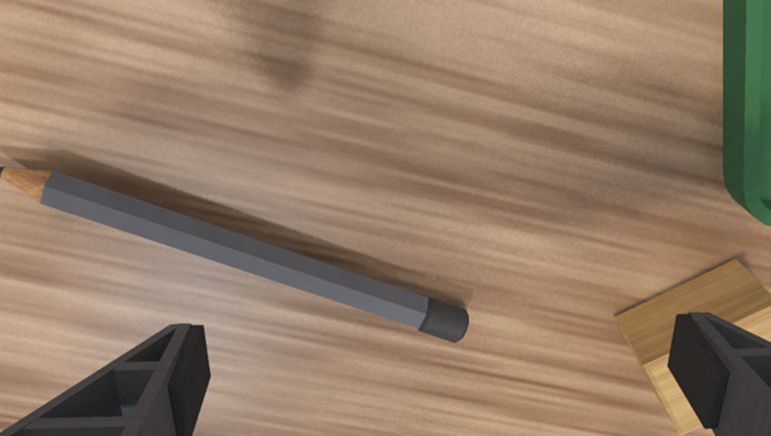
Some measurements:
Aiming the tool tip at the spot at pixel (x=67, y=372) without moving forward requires 9 centimeters to the left and 4 centimeters down.
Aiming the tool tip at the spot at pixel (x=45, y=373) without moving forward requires 10 centimeters to the left and 4 centimeters down.
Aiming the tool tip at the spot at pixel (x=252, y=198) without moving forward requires 4 centimeters to the left and 0 centimeters up.
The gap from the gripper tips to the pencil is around 6 centimeters.
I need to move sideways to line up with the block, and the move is 7 centimeters to the right.
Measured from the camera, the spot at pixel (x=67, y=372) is 19 centimeters away.
